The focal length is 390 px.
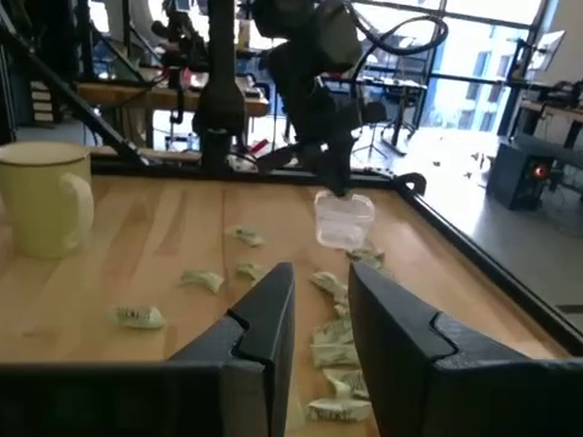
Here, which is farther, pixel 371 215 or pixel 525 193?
pixel 525 193

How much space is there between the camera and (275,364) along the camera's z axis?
6.0 cm

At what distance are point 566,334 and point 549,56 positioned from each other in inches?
165.56

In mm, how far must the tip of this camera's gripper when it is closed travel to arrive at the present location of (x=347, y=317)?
312

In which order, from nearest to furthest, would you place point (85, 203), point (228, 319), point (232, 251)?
point (228, 319)
point (85, 203)
point (232, 251)

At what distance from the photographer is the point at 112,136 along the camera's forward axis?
691 mm

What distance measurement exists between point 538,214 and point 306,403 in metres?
3.766

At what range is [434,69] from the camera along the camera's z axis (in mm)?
4339

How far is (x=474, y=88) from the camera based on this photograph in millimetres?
4395

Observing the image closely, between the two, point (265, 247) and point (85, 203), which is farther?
point (265, 247)

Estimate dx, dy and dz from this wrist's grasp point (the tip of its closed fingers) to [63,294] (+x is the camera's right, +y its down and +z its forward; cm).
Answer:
(-24.1, 5.9, 29.0)

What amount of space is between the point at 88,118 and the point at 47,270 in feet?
1.128

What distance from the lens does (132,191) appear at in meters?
0.660

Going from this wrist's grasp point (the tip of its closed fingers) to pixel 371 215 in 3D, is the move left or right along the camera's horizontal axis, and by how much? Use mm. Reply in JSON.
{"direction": "right", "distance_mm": 100}

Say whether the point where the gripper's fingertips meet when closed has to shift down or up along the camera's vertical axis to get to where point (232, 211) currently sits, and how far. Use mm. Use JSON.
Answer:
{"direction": "up", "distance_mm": 29}

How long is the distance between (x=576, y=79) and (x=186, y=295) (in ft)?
15.270

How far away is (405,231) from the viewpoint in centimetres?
63.8

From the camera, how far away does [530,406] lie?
1.61 inches

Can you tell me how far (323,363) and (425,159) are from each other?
4.230m

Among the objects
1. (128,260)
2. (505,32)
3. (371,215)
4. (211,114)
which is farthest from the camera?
(505,32)

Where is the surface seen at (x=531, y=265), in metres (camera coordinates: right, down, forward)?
(1.531, 0.299, 2.508)

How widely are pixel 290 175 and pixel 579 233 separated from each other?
3259 millimetres

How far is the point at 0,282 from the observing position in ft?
1.324

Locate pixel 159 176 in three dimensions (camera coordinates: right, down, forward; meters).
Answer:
(-0.243, -0.077, 0.731)

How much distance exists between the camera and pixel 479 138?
14.956 ft

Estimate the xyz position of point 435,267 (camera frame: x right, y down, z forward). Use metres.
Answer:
(0.195, 0.067, 0.537)

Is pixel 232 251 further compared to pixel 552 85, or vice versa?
pixel 552 85
